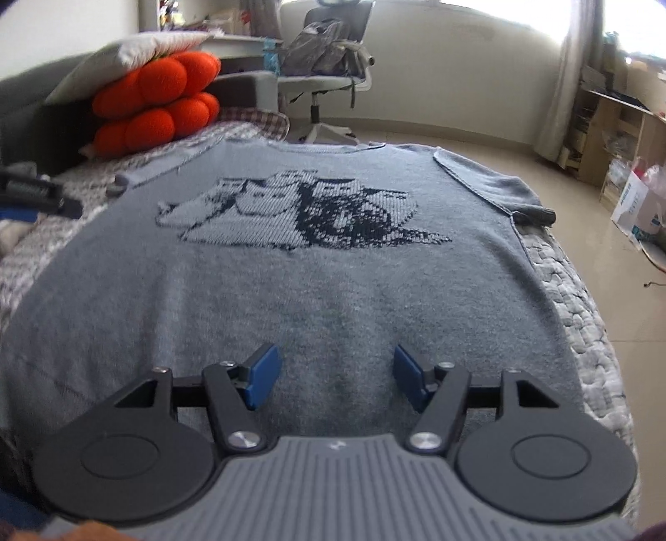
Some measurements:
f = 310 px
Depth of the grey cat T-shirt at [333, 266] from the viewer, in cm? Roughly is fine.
22 cm
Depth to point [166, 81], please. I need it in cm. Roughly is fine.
55 cm
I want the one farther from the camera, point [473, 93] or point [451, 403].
point [473, 93]
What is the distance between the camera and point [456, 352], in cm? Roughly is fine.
16 cm
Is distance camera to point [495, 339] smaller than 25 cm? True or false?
true
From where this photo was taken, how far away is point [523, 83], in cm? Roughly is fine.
170 cm
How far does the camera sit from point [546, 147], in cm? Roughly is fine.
179 cm
